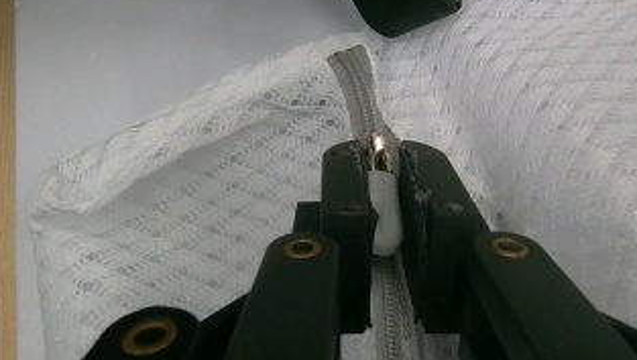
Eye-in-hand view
(1) Give the depth of the zipper at pixel (x=359, y=88) relative to the camera. Measure in cm. Just the number.
Solution: 11.5
(2) I need the actual distance from the surface at (x=300, y=289) to the zipper at pixel (x=359, y=88), not the on-screen one. Measure in cm. Just the number.
Solution: 6.8
(3) Given the surface at (x=178, y=161) and the surface at (x=300, y=289), return the one closer to the camera.
Solution: surface at (x=300, y=289)
(4) Estimate how far from the lens the surface at (x=393, y=66) is. Measure in cm. Just the number.
Solution: 12.3
(5) what depth is the surface at (x=554, y=5) at
Measure in cm. Just the number.
Solution: 12.1
(6) Now find how far the surface at (x=479, y=159) is from the surface at (x=554, y=5). Measure in cm. Just the number.
Solution: 5.2
